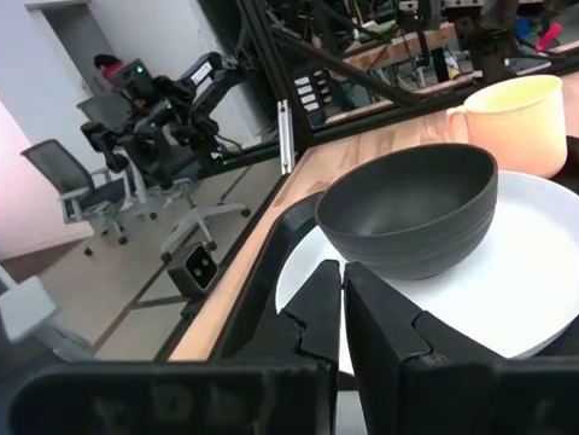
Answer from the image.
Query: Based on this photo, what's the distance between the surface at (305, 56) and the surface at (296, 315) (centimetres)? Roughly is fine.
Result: roughly 72 centimeters
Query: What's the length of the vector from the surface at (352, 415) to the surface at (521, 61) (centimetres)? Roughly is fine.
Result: roughly 65 centimeters
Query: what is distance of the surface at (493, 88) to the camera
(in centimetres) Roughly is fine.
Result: roughly 40 centimeters
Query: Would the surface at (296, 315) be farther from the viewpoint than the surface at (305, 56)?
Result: nope
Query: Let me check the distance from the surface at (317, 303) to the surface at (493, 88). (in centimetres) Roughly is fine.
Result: roughly 41 centimeters
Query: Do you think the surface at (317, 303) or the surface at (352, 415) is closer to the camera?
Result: the surface at (317, 303)
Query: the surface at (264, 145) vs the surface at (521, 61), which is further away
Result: the surface at (264, 145)
